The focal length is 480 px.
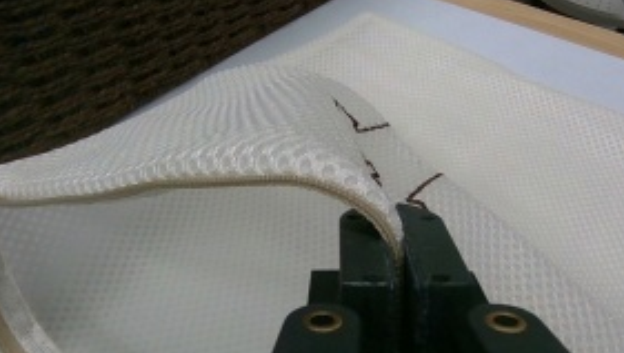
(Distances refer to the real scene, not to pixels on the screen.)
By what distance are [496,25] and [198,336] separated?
1.100 ft

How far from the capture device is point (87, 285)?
201 mm

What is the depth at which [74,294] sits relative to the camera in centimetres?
19.8

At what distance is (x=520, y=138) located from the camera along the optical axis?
10.84 inches

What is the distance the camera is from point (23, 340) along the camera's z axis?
0.581 feet

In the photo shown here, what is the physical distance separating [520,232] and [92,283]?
0.633ft

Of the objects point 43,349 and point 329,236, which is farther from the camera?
point 329,236

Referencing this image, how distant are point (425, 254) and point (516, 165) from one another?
0.198 meters

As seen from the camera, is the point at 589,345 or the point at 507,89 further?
the point at 507,89

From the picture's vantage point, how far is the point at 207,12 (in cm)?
31.5

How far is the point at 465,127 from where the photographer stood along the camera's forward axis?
284 millimetres

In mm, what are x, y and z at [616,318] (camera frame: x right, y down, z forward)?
(127, 59, 188)

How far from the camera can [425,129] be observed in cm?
28.3

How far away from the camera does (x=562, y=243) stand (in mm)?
219

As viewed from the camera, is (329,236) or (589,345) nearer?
(589,345)

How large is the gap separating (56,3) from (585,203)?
27.6 cm

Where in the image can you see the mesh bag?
[209,147]

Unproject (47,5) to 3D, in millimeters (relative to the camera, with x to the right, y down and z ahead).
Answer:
(-122, -79, 238)
